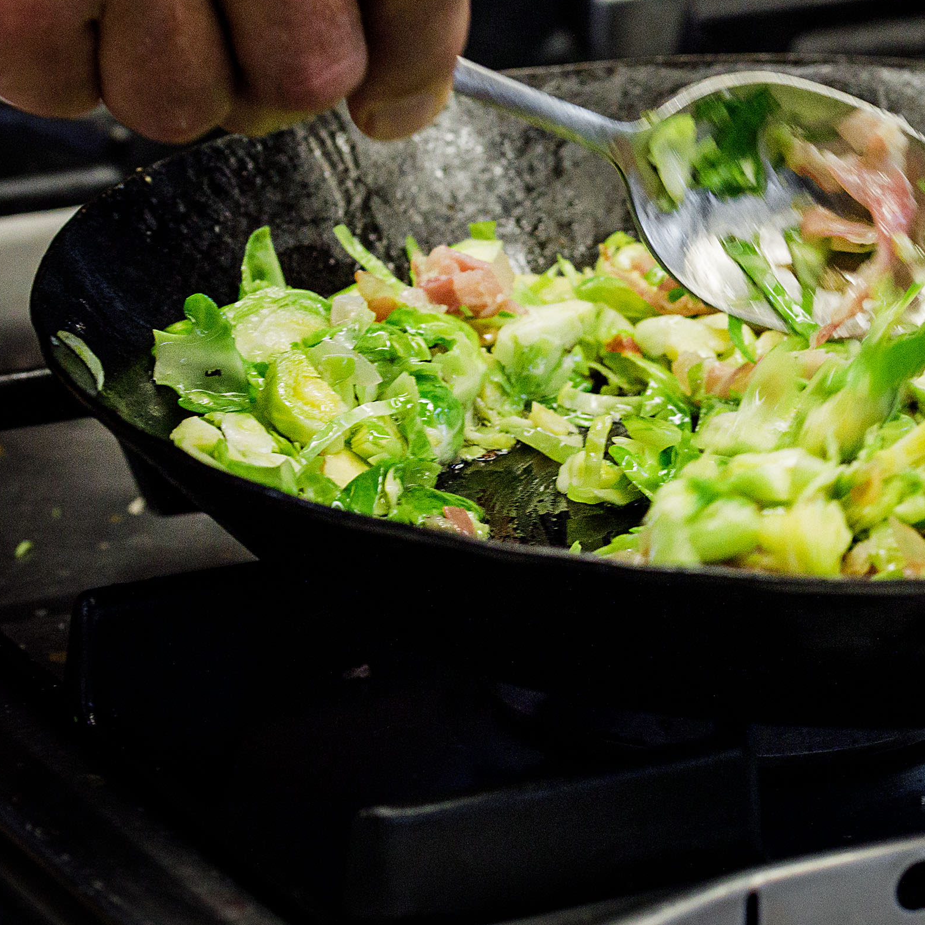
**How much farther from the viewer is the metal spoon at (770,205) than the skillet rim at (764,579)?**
17.0 cm

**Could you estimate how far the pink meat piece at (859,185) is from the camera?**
63.9 cm

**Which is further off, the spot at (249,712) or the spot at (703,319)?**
the spot at (703,319)

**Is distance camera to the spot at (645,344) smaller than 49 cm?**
no

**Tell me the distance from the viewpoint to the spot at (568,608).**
48.5 cm

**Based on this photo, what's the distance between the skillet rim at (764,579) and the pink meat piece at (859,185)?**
17.8 cm

